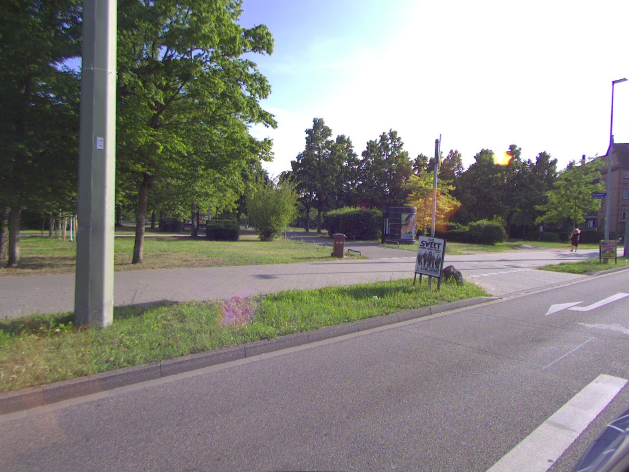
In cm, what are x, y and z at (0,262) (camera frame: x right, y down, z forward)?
(-818, 66, 1000)

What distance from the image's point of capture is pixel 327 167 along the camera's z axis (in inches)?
1790

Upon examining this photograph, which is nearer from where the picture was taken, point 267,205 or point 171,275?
point 171,275

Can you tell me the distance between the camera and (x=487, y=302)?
8492mm

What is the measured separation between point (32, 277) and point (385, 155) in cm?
4715

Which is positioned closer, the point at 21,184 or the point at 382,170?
the point at 21,184

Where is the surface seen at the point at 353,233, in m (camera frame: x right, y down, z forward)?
(3.23, -0.20, 32.21)

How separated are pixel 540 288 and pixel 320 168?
40214 millimetres

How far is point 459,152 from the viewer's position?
54096 millimetres

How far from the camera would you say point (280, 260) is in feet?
42.1

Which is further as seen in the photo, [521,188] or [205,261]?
[521,188]

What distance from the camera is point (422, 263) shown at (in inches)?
366

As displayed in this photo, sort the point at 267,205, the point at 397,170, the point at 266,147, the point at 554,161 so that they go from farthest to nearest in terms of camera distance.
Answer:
the point at 554,161
the point at 397,170
the point at 267,205
the point at 266,147

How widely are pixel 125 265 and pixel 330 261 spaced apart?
636cm

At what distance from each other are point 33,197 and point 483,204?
55.6m

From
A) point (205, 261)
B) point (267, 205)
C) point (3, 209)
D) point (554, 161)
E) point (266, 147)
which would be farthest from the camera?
point (554, 161)

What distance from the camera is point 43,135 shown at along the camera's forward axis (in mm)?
8109

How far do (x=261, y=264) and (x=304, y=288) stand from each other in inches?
166

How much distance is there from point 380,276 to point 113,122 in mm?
7393

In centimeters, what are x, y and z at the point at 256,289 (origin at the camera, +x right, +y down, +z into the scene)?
(-115, 103, 773)

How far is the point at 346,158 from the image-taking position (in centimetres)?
5492

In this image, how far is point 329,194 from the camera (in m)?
49.1

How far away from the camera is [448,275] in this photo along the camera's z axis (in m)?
10.4
